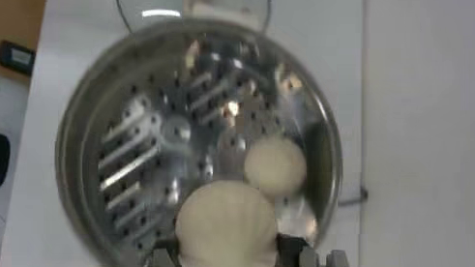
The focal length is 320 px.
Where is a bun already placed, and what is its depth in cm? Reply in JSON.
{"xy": [275, 164], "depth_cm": 36.8}
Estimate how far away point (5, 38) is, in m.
1.229
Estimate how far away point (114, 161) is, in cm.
38.0
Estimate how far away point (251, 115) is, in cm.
41.2
